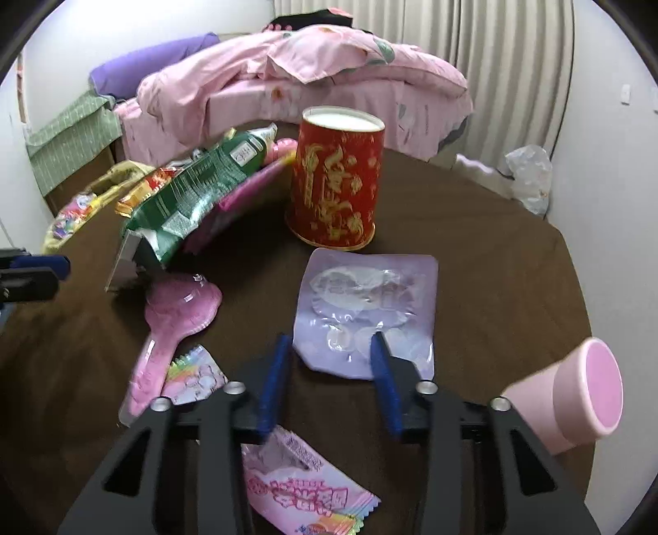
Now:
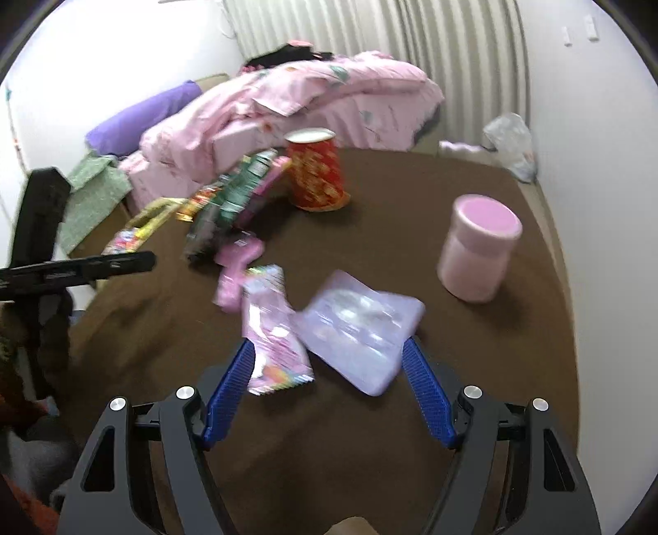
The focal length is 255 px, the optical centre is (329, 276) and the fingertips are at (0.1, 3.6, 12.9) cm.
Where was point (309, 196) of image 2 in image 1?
[317, 224]
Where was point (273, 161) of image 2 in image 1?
[269, 145]
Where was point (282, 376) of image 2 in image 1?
out of view
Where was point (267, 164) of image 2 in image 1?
[259, 148]
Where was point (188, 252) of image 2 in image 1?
[109, 283]
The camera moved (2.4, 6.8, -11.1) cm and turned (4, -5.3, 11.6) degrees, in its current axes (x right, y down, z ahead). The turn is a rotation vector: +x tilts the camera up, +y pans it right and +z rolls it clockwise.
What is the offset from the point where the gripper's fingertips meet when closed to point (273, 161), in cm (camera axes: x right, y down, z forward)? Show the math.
Same point in image 1: (269, 145)
Lens distortion: too large to triangulate
Depth by eye ≈ 30.3 cm
Right of the camera ≈ -7.3 cm
Down from the camera ≈ -15.0 cm
From the fingertips = (right, down, depth) - fingertips = (-7.3, -15.0, 30.3) - (0.1, 3.6, 12.9) = (-7.4, -18.6, 17.4) cm
If I closed now, would that point be between the fingertips? no
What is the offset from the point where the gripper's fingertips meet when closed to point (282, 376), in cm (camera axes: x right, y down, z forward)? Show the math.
Same point in image 1: out of view, so can't triangulate
Depth by eye ≈ 14.2 cm
Right of the camera ≈ -2.8 cm
Down from the camera ≈ 5.9 cm
From the fingertips = (right, down, depth) - fingertips = (-2.8, 5.9, 14.2) - (0.1, 3.6, 12.9) = (-2.9, 2.3, 1.3) cm
If I closed now, would that point be between the fingertips? no
